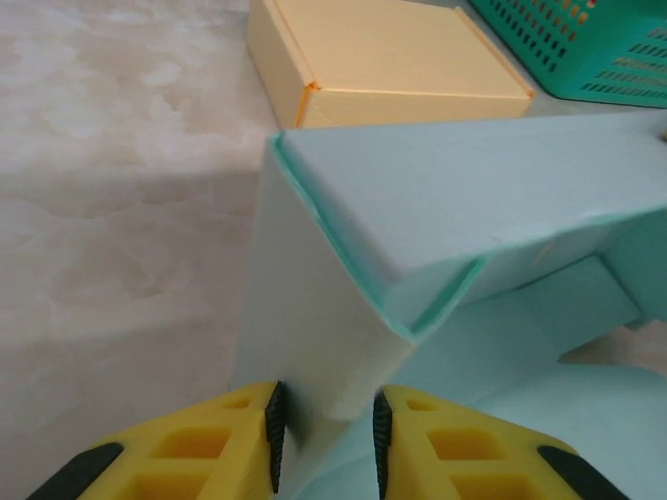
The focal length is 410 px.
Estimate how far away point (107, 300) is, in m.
0.148
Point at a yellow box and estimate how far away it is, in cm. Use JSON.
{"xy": [341, 63], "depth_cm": 20.6}
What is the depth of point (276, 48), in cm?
21.3
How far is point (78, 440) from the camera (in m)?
0.122
